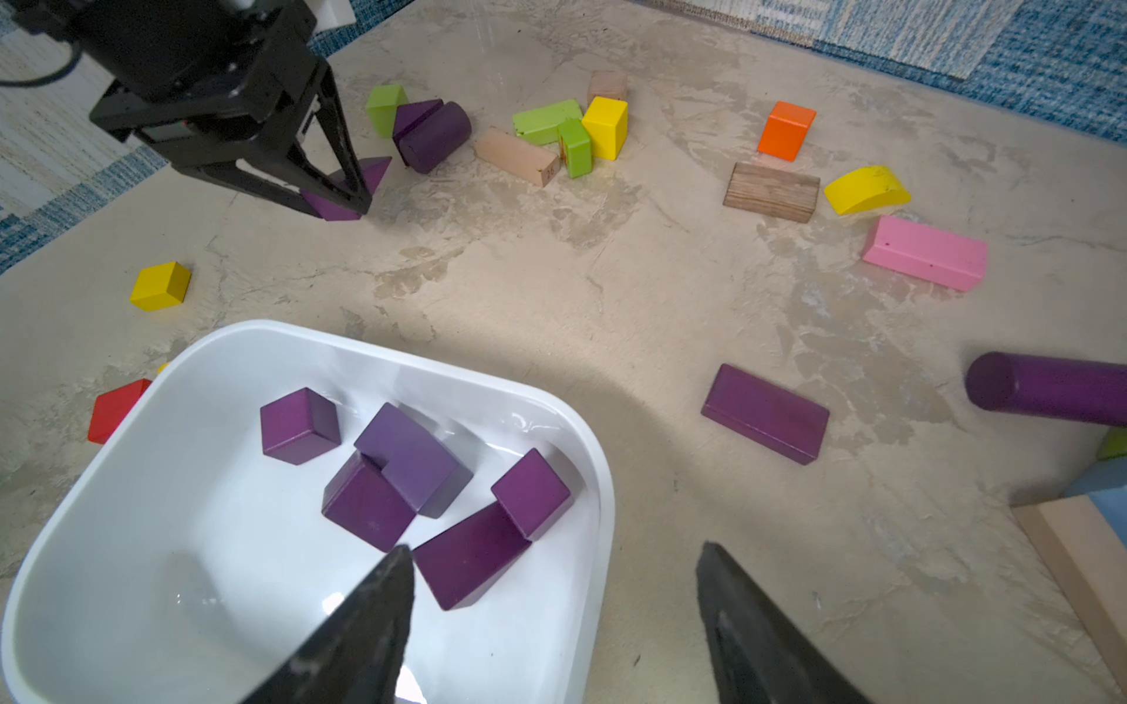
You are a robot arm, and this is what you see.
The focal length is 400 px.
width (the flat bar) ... 3.2 cm.
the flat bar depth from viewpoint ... 21.8 cm.
